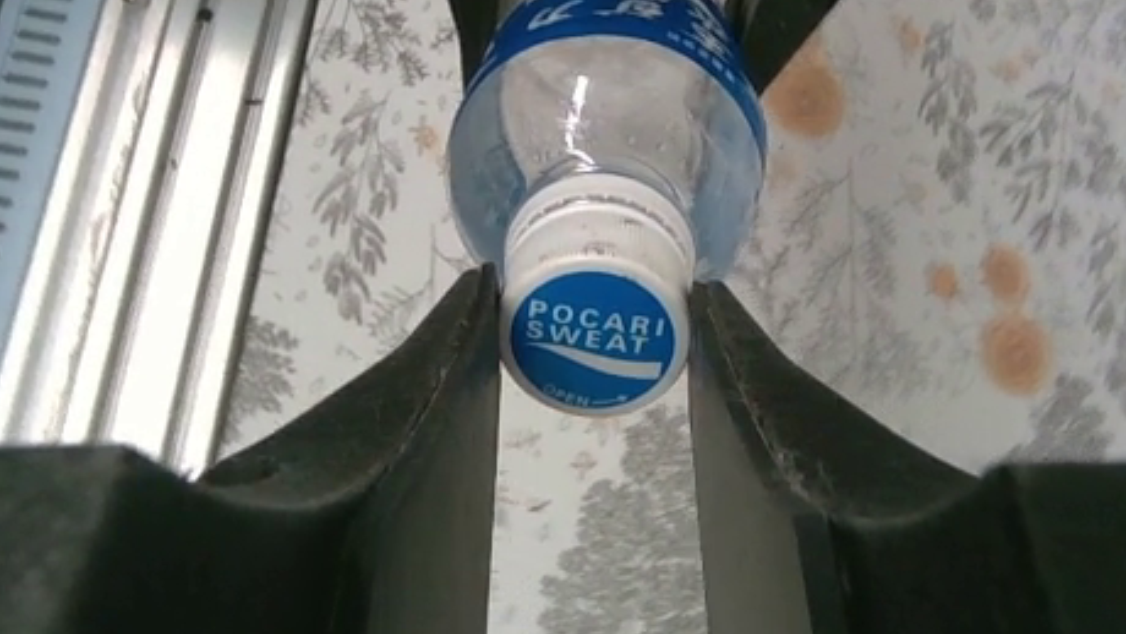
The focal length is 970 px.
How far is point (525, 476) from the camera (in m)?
0.43
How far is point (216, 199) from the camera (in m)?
0.43
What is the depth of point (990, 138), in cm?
53.5
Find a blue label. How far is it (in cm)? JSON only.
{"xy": [613, 11], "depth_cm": 18.1}
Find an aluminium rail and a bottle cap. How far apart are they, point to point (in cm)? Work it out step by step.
Aluminium rail: pixel (94, 155), depth: about 42.6 cm
Bottle cap: pixel (593, 309), depth: about 14.0 cm
Offset in the image plane: about 22.9 cm
Depth offset = 42.6 - 14.0 = 28.6 cm
Total distance = sqrt(offset in the image plane^2 + depth offset^2) = sqrt(22.9^2 + 28.6^2) = 36.6 cm
